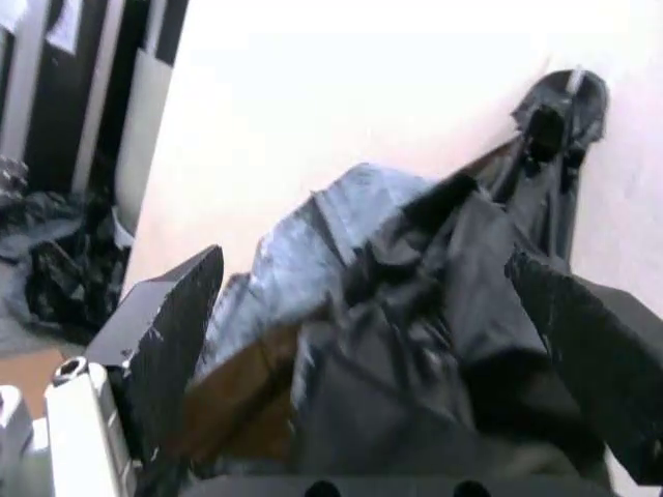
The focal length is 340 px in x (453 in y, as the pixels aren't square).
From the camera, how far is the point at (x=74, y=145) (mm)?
887 mm or so.
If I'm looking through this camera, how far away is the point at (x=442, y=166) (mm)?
The camera is 367 mm from the point at (x=442, y=166).
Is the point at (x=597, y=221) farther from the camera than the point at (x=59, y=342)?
no
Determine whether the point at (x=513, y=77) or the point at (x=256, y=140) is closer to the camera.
The point at (x=513, y=77).
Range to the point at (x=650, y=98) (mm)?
Maybe 283 mm.
